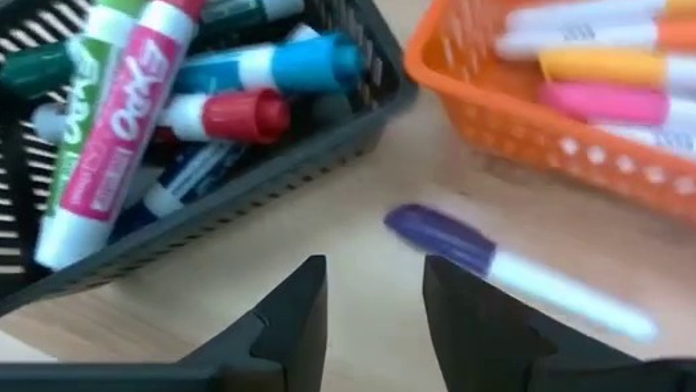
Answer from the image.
what is distance between the purple-capped marker located at (512, 273) and the spot at (141, 32)
[inches] Use a full sentence.
The estimated distance from the spot at (141, 32) to the purple-capped marker located at (512, 273) is 5.6 inches.
Work out how far the purple-capped marker located at (512, 273) is from the camera's viewpoint. [inches] Use a full sentence.
The distance from the camera to the purple-capped marker located at (512, 273) is 5.5 inches.
4 inches — is the spot at (422, 172) closer than that to the camera?
nope
depth from camera for the spot at (416, 160)
[inches] Use a full sentence.
The camera is separated from the spot at (416, 160) by 6.5 inches.
Need depth of the spot at (141, 32) from the camera. [inches] Use a full sentence.
Judging by eye, the spot at (141, 32) is 5.4 inches from the camera.
